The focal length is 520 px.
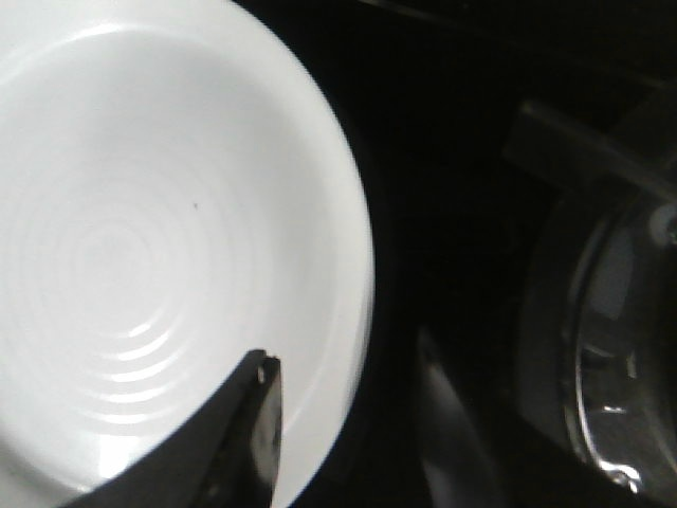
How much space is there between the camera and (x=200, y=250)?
0.550ft

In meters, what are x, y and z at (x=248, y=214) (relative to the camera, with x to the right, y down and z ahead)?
(-0.027, -0.009, 0.164)

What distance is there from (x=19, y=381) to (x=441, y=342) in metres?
0.144

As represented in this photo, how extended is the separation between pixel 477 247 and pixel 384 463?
2.83 inches

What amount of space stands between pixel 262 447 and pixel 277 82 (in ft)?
0.322

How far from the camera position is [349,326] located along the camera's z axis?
144mm

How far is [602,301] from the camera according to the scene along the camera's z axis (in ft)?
0.458

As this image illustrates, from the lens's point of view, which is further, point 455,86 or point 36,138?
point 36,138

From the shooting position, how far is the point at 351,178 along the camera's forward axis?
141mm

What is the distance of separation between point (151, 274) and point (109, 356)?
0.031 m

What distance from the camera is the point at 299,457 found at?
0.147 metres

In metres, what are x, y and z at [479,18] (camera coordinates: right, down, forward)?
(0.043, -0.066, 0.156)

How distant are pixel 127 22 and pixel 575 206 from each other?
144 millimetres

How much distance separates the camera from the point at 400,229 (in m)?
0.161

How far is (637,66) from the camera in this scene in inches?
5.75

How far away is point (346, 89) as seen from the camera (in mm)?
165

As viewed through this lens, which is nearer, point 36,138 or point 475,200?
point 475,200

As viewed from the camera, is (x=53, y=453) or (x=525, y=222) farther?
(x=53, y=453)

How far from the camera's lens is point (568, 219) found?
0.140 metres

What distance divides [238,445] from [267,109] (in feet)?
0.335

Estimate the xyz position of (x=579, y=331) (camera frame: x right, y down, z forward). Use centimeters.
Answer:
(6.6, 2.4, 14.1)
